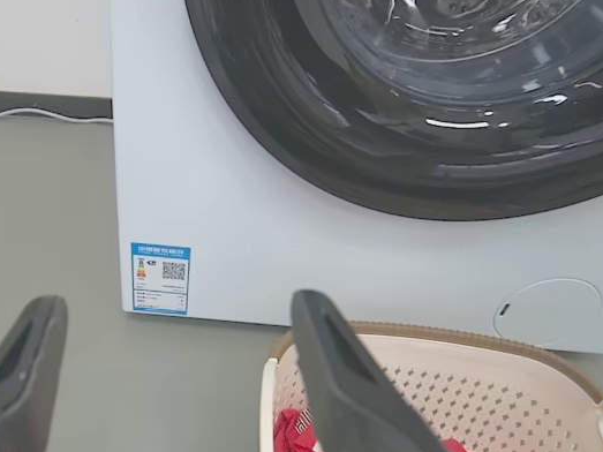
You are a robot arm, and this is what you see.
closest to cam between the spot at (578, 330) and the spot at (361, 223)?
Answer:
It looks like the spot at (361, 223) is nearer.
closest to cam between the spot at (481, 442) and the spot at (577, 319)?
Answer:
It looks like the spot at (481, 442) is nearer.
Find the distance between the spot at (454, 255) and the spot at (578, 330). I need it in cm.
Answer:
About 19.3cm.
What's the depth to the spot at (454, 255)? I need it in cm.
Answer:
Close to 61.1cm.
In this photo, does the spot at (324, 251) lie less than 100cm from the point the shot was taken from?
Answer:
yes
